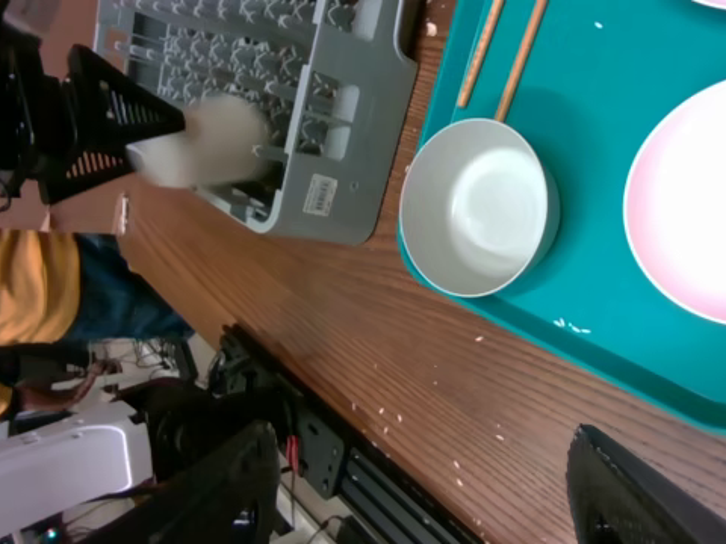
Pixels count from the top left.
1. wrist cam: the chopstick at (x=510, y=92) above or below the jaws' center line, how far
Use inches.
1.6 inches up
2. In the left-right direction, how far is the chopstick at (x=510, y=92) from the fingers? Use inches.
2.5 inches to the right
3. The chopstick at (x=510, y=92): how far in front of the fingers, along the direction the hand points? Use inches.
12.1 inches
